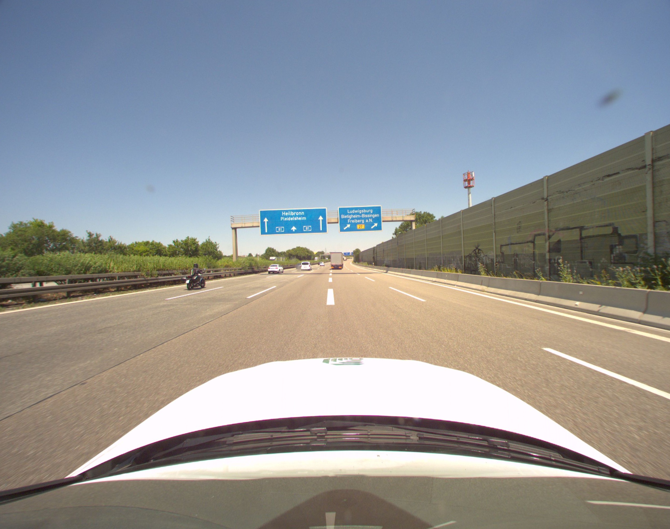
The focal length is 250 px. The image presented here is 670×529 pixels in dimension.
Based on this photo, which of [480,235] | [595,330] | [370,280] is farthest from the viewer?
[370,280]

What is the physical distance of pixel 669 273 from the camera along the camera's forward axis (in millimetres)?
7273

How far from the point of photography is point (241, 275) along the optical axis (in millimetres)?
32188

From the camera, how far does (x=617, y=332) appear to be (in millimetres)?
5315

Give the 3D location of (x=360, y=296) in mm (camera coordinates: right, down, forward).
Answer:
(976, 1533, 11544)

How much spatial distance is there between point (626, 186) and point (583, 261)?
9.80 feet

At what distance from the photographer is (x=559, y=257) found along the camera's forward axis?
36.9ft

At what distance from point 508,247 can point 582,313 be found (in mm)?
7915

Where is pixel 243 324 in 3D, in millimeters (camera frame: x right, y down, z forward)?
(-2463, 1551, 6423)

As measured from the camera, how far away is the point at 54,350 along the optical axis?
4.49m

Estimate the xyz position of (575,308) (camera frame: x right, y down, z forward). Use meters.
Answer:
(7.62, 1.45, 8.09)

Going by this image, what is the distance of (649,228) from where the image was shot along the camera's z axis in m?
7.80

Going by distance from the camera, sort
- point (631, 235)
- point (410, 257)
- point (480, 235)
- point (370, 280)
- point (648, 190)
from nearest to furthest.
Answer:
point (648, 190)
point (631, 235)
point (480, 235)
point (370, 280)
point (410, 257)

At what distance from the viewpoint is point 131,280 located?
1499 cm

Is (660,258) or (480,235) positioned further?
(480,235)

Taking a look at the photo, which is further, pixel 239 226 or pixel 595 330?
pixel 239 226

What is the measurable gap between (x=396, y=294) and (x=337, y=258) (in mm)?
44554

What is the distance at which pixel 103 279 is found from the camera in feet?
45.2

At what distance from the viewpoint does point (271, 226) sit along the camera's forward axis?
34.3m

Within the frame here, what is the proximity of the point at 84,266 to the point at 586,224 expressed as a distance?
22.8m

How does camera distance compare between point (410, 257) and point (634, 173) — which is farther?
point (410, 257)

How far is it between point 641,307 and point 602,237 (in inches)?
159

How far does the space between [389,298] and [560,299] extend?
5948 millimetres
